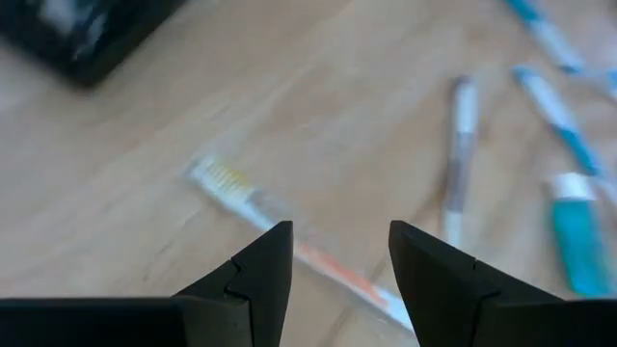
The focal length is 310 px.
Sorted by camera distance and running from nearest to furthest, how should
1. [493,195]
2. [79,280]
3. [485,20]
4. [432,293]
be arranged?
[432,293]
[79,280]
[493,195]
[485,20]

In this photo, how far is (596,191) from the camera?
276mm

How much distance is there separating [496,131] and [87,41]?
0.28m

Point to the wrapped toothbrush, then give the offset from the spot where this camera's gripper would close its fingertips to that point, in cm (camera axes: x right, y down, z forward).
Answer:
[330, 267], offset (0.1, 3.2, 6.5)

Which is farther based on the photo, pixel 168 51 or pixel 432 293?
pixel 168 51

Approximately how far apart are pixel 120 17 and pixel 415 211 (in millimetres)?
200

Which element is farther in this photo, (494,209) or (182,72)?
(494,209)

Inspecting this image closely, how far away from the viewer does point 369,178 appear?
20.0 centimetres

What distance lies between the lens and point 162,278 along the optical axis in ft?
0.48

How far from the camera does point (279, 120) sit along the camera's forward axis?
0.19 m

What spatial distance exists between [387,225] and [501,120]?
15.1 cm

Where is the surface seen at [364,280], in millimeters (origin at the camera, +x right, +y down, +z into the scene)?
(31, 60, 179)

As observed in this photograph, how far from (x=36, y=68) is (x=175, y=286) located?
0.13 meters

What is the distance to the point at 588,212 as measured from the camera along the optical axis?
0.764 ft

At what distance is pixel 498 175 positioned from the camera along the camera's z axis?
0.24 meters

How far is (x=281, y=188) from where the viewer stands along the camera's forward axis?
0.18m

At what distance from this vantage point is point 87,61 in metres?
0.15

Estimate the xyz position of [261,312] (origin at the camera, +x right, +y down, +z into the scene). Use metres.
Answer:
(-0.010, 0.029, 0.066)
